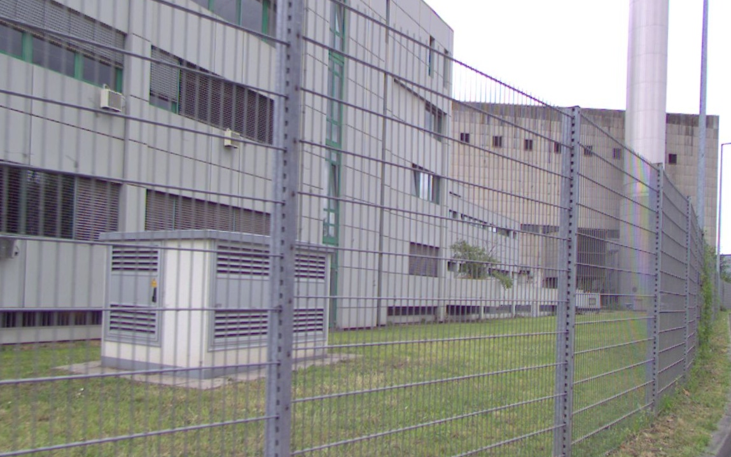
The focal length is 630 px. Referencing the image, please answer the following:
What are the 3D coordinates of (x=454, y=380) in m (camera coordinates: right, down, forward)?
(1.13, 1.86, 7.94)

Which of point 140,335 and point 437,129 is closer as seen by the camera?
point 437,129

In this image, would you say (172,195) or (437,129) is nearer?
(437,129)

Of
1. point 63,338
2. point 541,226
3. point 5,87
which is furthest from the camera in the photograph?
point 63,338

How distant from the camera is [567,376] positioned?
8.38m

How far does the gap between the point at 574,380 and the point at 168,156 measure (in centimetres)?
1414

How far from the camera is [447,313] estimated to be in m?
36.7

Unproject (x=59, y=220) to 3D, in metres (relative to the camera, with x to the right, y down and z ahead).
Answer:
(-7.81, -0.19, 15.85)

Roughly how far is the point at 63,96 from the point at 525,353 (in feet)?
32.5

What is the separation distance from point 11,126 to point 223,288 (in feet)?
31.6

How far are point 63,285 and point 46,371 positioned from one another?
27.0 ft

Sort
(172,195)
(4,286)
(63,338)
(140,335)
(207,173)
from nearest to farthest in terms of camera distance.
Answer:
1. (140,335)
2. (4,286)
3. (63,338)
4. (172,195)
5. (207,173)

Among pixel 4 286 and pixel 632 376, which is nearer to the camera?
pixel 632 376

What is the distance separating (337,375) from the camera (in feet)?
26.3

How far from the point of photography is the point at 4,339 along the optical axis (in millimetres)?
14202

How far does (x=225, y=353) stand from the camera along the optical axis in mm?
7986

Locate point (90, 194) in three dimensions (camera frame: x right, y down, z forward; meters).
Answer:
(-7.24, -0.86, 16.44)

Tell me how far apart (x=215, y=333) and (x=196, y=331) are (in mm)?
241

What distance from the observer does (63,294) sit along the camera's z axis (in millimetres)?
15449

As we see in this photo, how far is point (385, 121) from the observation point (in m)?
2.85

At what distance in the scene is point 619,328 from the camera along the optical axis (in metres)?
17.4

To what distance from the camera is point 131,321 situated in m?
8.40

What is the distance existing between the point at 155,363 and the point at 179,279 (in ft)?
3.70
